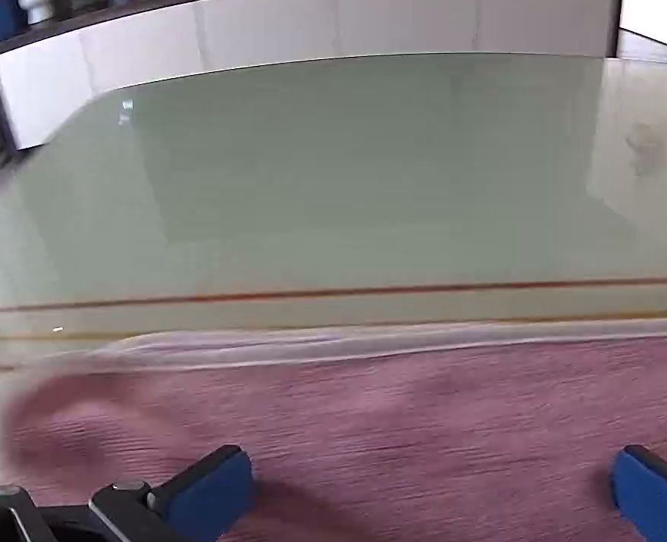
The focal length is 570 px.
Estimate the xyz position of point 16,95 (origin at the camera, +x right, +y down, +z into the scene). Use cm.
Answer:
(-107.3, -59.1, 161.5)

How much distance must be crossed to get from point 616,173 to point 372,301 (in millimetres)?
164

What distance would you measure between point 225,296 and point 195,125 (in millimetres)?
209

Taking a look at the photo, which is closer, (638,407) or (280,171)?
(638,407)

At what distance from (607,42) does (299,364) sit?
5.002 feet

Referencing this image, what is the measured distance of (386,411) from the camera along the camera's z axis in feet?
0.544

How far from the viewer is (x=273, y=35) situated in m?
1.462

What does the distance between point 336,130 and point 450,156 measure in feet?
0.268

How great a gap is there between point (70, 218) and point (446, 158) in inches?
8.61

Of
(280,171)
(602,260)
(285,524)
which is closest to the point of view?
(285,524)

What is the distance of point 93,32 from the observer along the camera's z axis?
1.480 metres

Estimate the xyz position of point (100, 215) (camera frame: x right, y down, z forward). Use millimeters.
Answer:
(-134, -33, 306)

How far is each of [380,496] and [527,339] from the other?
0.245ft

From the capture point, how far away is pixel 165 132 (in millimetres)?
391

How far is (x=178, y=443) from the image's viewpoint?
16.5cm

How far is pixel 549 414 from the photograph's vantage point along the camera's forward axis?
155 millimetres

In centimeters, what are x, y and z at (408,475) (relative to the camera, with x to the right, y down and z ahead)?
(1.9, 5.6, 14.7)

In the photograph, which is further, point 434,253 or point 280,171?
point 280,171

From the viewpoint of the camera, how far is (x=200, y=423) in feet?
0.562

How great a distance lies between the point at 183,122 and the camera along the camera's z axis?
0.401 meters

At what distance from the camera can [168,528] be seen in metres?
0.083

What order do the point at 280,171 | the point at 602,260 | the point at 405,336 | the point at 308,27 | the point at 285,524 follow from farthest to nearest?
the point at 308,27
the point at 280,171
the point at 602,260
the point at 405,336
the point at 285,524

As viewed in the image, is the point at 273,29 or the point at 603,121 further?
the point at 273,29
